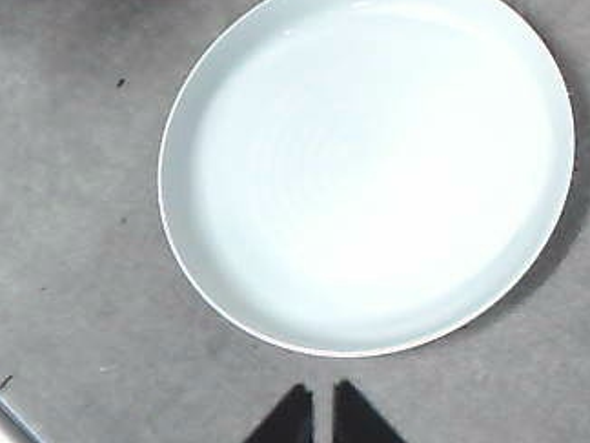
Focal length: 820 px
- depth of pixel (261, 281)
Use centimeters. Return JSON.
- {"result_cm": 36.5}
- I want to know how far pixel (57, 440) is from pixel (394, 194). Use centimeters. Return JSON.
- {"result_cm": 18.6}
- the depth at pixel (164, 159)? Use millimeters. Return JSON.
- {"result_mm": 384}
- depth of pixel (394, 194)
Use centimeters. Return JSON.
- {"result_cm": 36.2}
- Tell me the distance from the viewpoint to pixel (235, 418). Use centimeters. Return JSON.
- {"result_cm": 35.2}
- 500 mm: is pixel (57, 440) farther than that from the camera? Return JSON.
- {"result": false}
